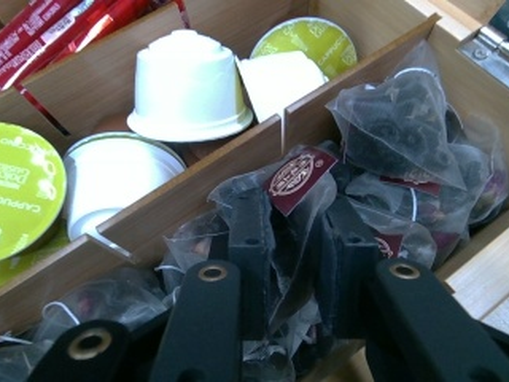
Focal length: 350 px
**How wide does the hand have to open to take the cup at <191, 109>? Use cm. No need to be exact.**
4 centimetres.

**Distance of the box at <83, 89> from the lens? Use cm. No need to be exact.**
14 centimetres.

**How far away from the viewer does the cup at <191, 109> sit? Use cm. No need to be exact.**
13 centimetres.

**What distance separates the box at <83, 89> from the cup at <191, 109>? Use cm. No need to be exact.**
5 centimetres.

